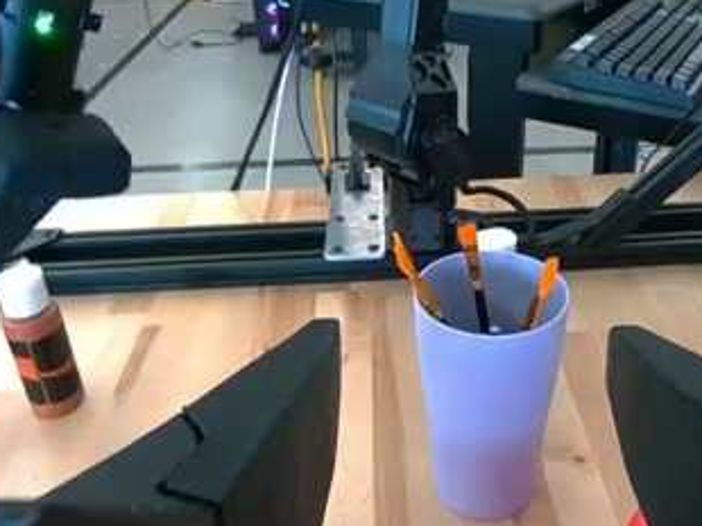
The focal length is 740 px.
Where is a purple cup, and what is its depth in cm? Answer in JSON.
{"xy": [490, 372], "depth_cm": 34.3}
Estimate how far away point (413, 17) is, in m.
0.52
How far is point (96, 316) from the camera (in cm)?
57.1
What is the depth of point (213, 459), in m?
0.07
